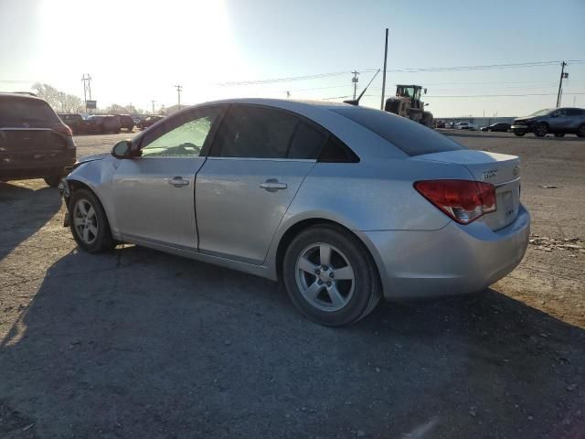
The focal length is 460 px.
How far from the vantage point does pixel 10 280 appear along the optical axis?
4.02 m

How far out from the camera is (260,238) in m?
3.44

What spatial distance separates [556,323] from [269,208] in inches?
88.7

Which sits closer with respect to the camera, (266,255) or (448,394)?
(448,394)

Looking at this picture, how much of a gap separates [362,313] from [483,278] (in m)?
0.80

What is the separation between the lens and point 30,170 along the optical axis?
26.2ft

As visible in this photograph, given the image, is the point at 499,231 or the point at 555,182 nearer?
the point at 499,231

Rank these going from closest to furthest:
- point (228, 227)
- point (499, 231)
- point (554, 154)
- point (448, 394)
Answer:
point (448, 394) < point (499, 231) < point (228, 227) < point (554, 154)

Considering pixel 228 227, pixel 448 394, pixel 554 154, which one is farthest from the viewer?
pixel 554 154

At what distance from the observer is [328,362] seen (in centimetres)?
281

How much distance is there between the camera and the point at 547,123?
2775 cm

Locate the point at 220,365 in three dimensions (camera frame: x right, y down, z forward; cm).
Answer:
(-43, 88, 276)

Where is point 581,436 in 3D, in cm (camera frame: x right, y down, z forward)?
(138, 104, 218)

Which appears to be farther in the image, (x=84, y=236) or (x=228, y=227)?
(x=84, y=236)

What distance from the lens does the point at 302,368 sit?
2.75 metres

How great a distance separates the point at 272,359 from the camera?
2832 millimetres

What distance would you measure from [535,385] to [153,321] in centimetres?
250

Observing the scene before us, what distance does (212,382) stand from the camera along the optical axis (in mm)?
2580

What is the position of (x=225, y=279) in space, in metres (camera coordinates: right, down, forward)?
(-0.61, 0.54, 4.13)

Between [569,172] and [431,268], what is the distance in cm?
1138

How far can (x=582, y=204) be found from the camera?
754 centimetres

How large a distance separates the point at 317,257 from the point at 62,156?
6964 mm

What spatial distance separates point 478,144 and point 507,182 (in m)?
20.9
